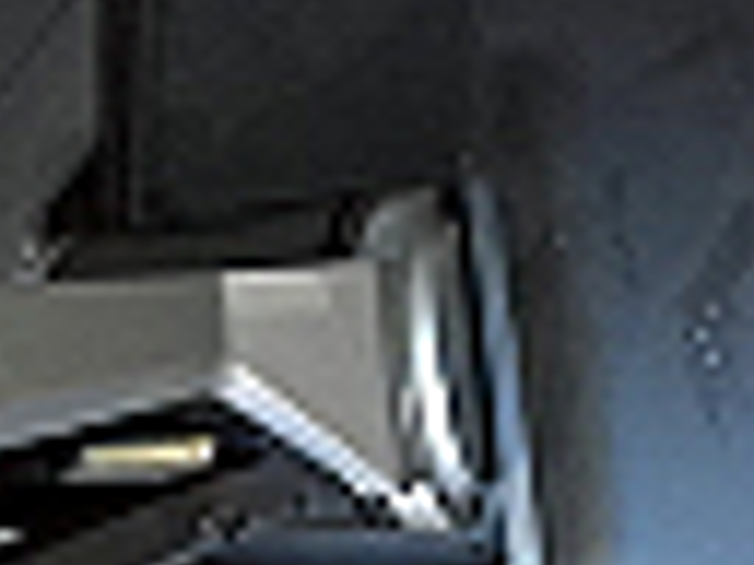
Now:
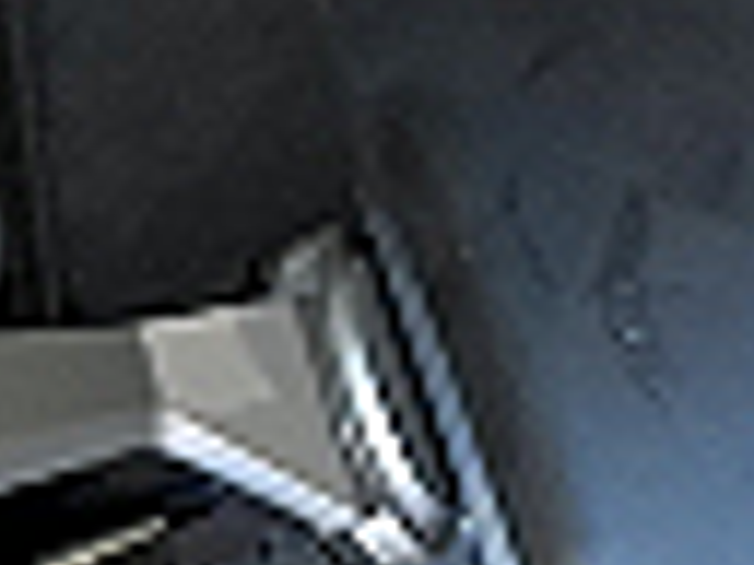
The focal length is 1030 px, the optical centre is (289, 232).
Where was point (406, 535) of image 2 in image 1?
[439, 509]
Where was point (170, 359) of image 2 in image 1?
[245, 311]
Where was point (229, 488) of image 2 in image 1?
[276, 442]
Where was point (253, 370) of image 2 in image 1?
[323, 331]
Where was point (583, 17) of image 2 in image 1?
[738, 17]
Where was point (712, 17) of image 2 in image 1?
out of view
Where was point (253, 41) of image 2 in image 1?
out of view
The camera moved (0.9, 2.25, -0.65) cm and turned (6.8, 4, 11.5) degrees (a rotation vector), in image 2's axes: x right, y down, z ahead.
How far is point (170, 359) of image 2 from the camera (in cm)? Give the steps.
Same point in image 1: (245, 311)
Lens distortion: small
With the camera's turn undone = (245, 311) rotated by (-6.8, -4, -11.5) degrees = (201, 450)
Disparity in y = 450 - 359 = 91 px
Pixels from centre = 450 - 232 = 218 px
Depth = (focal length * move down - pixels from centre * move ahead) / disparity = (1030 * 2.25 - 218 * (-0.65)) / 91 = (2317.5 - (-141.7)) / 91 = 2459.2 / 91 = 27.0 cm
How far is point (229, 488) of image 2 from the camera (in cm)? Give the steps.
Same point in image 1: (276, 442)
Lens distortion: small
With the camera's turn undone = (276, 442) rotated by (-6.8, -4, -11.5) degrees = (259, 579)
Disparity in y = 579 - 488 = 91 px
Pixels from centre = 579 - 232 = 347 px
Depth = (focal length * move down - pixels from centre * move ahead) / disparity = (1030 * 2.25 - 347 * (-0.65)) / 91 = (2317.5 - (-225.55)) / 91 = 2543.05 / 91 = 27.9 cm
